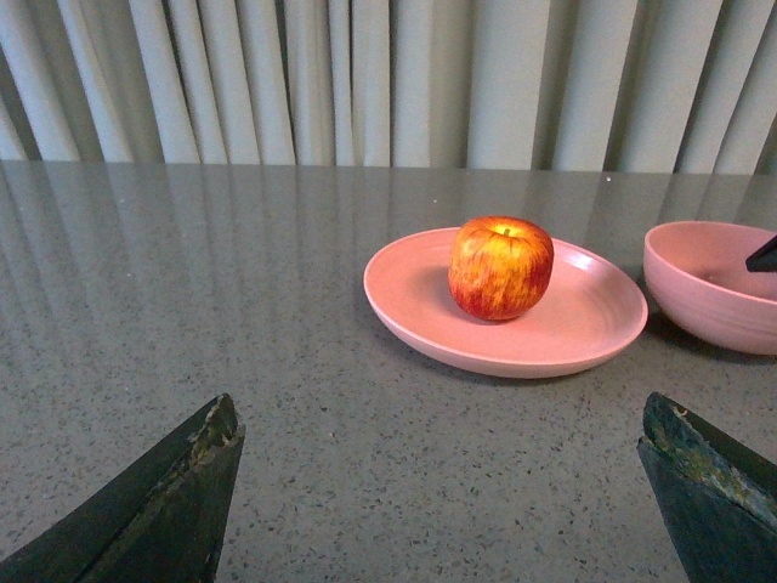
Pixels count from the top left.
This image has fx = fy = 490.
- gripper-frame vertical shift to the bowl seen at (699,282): down 2.6 in
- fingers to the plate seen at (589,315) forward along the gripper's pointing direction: 8.6 in
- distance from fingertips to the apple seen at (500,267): 8.5 in
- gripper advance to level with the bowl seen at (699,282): 6.9 in
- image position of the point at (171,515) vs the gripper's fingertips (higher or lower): lower
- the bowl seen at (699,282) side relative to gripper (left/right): right
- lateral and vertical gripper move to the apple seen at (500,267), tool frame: right 2.4 in / down 2.6 in
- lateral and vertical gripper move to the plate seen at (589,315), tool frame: right 5.4 in / down 4.5 in
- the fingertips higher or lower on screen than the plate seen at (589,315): lower
